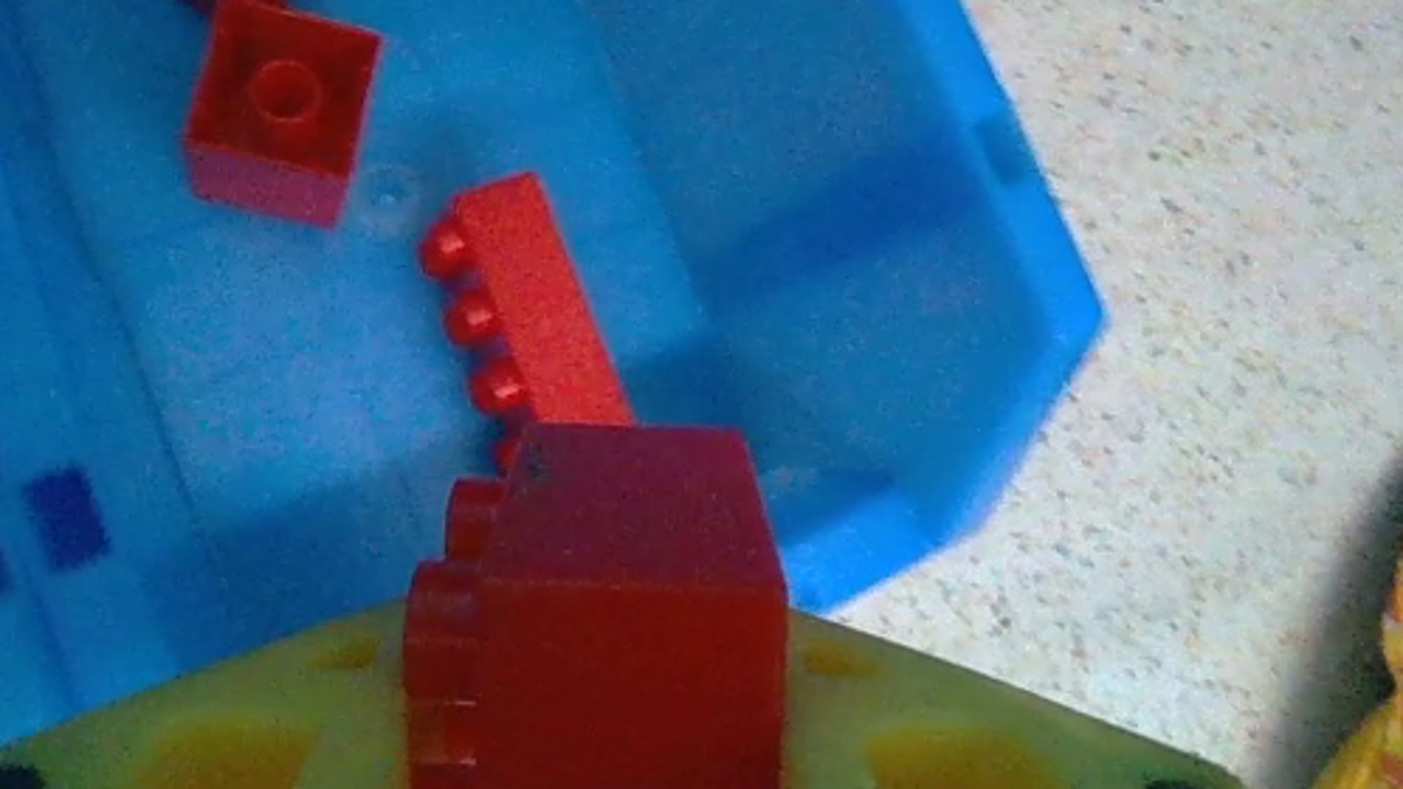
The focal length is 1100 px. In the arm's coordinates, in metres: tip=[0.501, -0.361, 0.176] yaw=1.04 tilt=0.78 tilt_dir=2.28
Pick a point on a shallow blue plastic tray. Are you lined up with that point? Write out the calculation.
Shallow blue plastic tray: at (809, 119)
Where the gripper would land if lowered straight down: (589, 663)
Gap right in the image ≈ 0.067 m
Gap up in the image ≈ 0.087 m
Image right, in the arm's axes = (cos(yaw), sin(yaw)) = (cos(1.04), sin(1.04)) = (0.506, 0.862)
Image up, in the arm's axes = (-sin(yaw), cos(yaw)) = (-0.862, 0.506)
Move = gap right * image right + gap up * image up = 0.067 * (0.506, 0.862) + 0.087 * (-0.862, 0.506) = (-0.041, 0.102) m
Target = tip + move = (0.501, -0.361) + (-0.041, 0.102) = (0.460, -0.259) m
Length of the move = sqrt((-0.041)^2 + 0.102^2) = 0.110 m
Lined up (within 0.02 m)? 0.110 >= 0.02, so no
